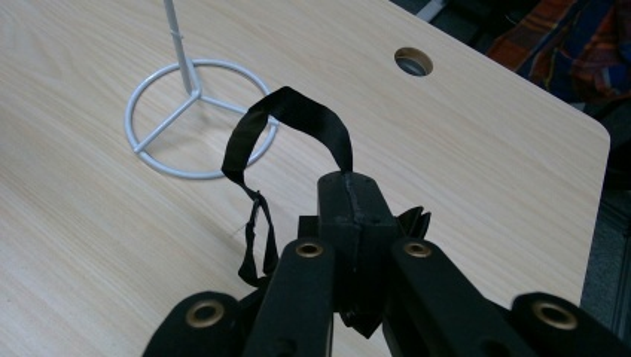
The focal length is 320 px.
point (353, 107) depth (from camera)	13 inches
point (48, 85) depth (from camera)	12 inches
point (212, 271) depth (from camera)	10 inches
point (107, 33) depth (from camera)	13 inches
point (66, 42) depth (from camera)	13 inches
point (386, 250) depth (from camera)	3 inches
